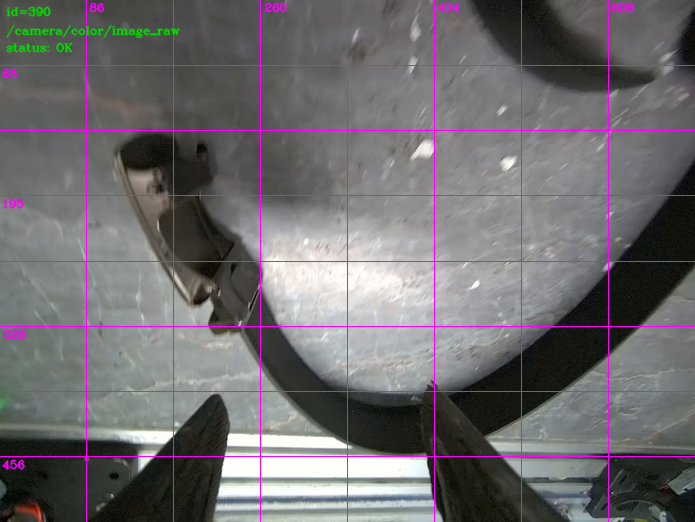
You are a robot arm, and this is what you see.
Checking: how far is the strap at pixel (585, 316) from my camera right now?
0.217 m.
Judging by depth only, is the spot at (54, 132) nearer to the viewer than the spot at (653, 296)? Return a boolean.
True
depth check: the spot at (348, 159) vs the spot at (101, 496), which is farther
The spot at (101, 496).
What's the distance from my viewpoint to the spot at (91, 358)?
0.160 m.
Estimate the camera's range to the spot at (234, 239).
0.154 m.
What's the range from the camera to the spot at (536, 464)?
0.276 m.
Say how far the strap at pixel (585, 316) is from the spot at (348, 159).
0.195 m.
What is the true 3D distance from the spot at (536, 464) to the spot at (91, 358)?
0.354 m.
